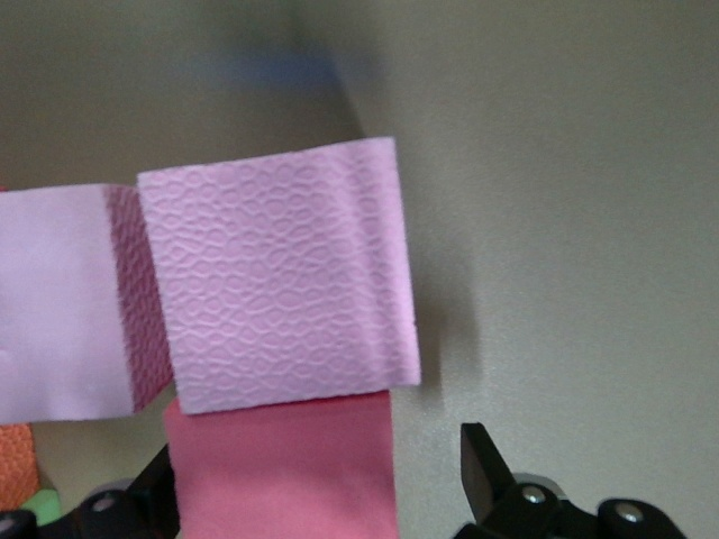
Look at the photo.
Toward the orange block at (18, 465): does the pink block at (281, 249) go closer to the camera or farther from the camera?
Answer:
farther
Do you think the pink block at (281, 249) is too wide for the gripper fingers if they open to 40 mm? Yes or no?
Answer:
yes
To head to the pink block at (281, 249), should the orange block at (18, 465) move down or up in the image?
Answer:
up
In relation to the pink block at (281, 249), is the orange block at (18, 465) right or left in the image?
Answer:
left
